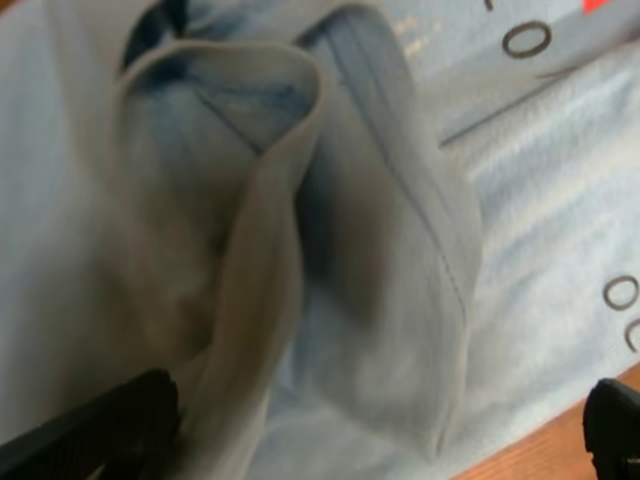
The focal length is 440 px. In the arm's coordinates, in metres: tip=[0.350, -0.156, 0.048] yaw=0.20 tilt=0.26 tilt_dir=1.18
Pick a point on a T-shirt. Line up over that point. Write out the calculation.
T-shirt: pixel (358, 267)
Where the gripper would land: (368, 349)
Offset right in the image ≈ -0.002 m
Offset up in the image ≈ 0.020 m
Image right, in the arm's axes = (cos(yaw), sin(yaw)) = (cos(0.20), sin(0.20)) = (0.980, 0.199)
Image up, in the arm's axes = (-sin(yaw), cos(yaw)) = (-0.199, 0.980)
Move = offset right × image right + offset up × image up = -0.002 × (0.980, 0.199) + 0.020 × (-0.199, 0.980) = (-0.006, 0.019) m
Goal = tip + move = (0.350, -0.156) + (-0.006, 0.019) = (0.344, -0.137) m
Length of the move = √((-0.006)² + 0.019²) = 0.01992 m
Already lined up (within 0.02 m)? 0.01992 < 0.02, so yes
